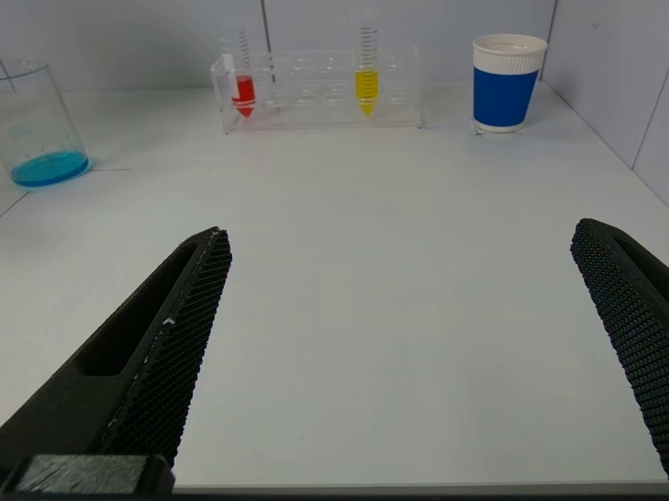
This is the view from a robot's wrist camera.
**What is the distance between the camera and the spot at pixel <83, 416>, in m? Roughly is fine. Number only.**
0.07

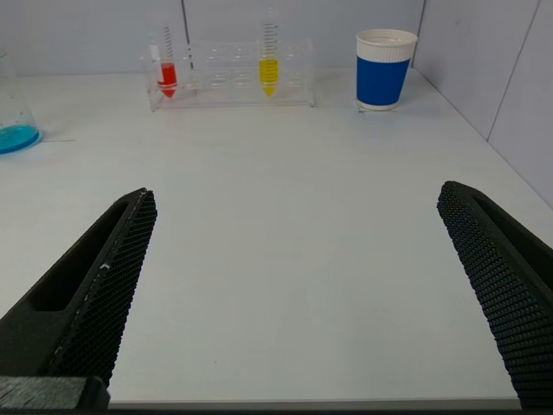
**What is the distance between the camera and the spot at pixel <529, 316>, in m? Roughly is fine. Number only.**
0.08

